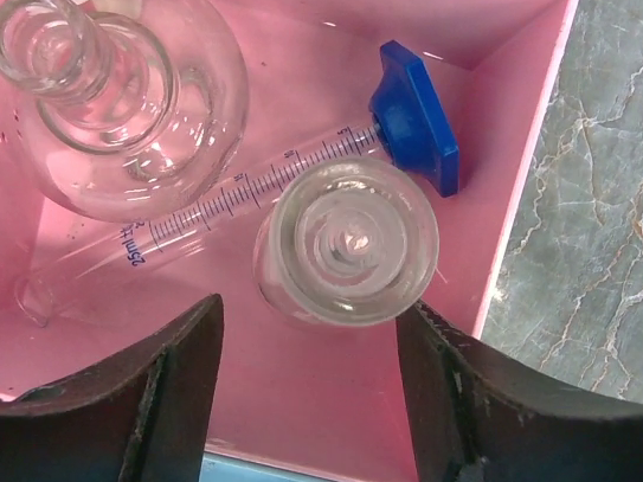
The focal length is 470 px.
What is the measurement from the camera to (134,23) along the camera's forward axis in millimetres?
127

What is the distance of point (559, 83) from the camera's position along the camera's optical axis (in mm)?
199

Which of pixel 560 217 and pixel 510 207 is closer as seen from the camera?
pixel 510 207

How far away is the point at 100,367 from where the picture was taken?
8.8cm

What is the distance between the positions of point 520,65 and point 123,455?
0.464 feet

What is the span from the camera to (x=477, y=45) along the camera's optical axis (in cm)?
16.4

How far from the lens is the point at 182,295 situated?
0.634 ft

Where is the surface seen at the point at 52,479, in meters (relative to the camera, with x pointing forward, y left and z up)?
(0.055, 0.033, -0.029)

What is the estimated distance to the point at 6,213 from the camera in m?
0.168

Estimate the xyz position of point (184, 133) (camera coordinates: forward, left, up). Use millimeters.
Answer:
(137, 41, 32)

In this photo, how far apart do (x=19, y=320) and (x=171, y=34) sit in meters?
0.122

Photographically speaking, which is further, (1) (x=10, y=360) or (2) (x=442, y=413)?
(1) (x=10, y=360)

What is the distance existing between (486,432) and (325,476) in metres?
0.071

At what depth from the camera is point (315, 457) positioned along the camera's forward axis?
0.439 feet

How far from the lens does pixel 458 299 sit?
0.466 feet

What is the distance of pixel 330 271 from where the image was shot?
0.102m

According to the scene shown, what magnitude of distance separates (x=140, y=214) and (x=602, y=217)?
0.623 feet

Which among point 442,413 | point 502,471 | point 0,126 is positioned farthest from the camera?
point 0,126

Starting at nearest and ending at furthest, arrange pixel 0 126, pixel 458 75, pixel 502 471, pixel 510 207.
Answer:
pixel 502 471
pixel 510 207
pixel 0 126
pixel 458 75

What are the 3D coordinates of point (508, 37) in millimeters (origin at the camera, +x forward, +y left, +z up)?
(151, -61, 66)

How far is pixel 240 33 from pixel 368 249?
0.127 metres

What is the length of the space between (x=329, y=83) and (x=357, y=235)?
0.356ft

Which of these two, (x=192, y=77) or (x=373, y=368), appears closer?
(x=192, y=77)
